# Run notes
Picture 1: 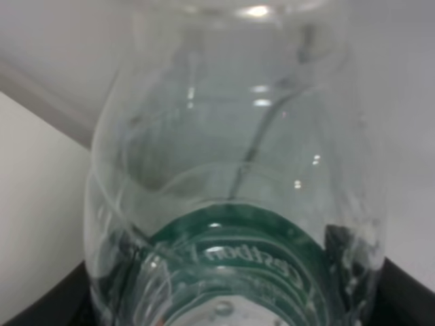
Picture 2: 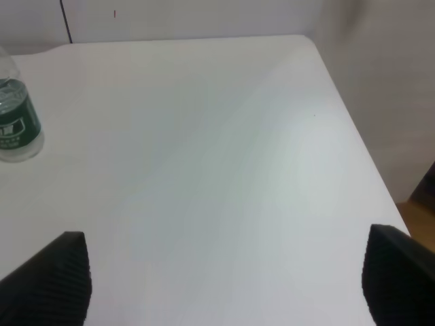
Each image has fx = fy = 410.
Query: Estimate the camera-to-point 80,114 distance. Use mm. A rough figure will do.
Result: 479 mm
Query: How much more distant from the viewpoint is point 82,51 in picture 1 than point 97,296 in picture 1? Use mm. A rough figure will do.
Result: 248 mm
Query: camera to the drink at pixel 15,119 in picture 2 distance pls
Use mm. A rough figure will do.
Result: 376 mm
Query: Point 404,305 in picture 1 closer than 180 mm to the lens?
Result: yes
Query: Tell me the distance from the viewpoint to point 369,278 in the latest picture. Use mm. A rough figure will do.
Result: 118 mm
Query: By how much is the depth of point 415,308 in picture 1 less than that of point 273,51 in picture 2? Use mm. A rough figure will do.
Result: 540 mm
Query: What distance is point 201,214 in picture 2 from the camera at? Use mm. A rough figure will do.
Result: 400 mm
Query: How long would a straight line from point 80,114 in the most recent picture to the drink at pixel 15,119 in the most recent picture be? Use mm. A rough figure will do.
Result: 107 mm
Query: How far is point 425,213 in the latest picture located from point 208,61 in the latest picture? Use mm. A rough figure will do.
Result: 936 mm
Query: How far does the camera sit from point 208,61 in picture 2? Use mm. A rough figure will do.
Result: 588 mm
